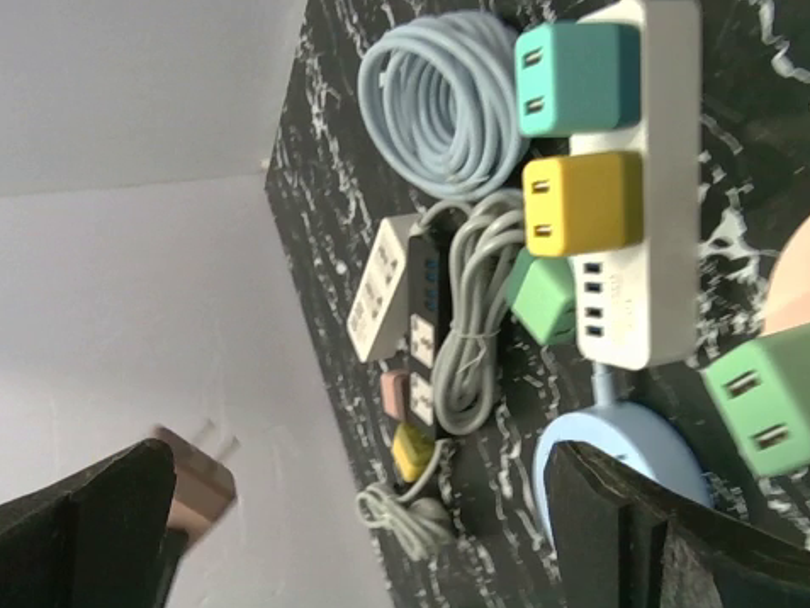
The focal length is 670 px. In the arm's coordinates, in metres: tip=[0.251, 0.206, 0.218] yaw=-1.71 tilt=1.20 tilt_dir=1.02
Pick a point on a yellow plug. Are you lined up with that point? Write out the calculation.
Yellow plug: pixel (585, 201)
Going straight down, the gripper lands at: (781, 351)
Offset right in the image ≈ -0.099 m
Offset up in the image ≈ 0.022 m
Image right, in the arm's axes = (cos(yaw), sin(yaw)) = (cos(-1.71), sin(-1.71)) = (-0.139, -0.990)
Image up, in the arm's axes = (-sin(yaw), cos(yaw)) = (0.990, -0.139)
Move = offset right × image right + offset up × image up = -0.099 × (-0.139, -0.990) + 0.022 × (0.990, -0.139) = (0.036, 0.095) m
Goal = tip + move = (0.251, 0.206) + (0.036, 0.095) = (0.287, 0.301) m
Distance to move = √(0.036² + 0.095²) = 0.102 m
Lined up (within 0.02 m)? 0.102 ≥ 0.02, so no
